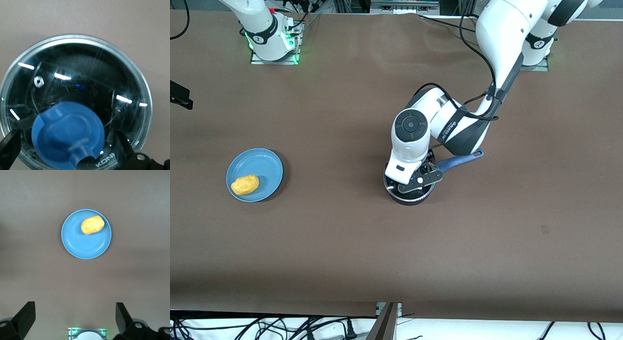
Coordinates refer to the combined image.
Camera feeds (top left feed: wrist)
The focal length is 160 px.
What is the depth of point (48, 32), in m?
0.253
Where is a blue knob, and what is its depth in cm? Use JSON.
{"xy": [67, 137], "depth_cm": 13.6}
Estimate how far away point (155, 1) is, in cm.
24.1
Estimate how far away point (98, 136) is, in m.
0.134
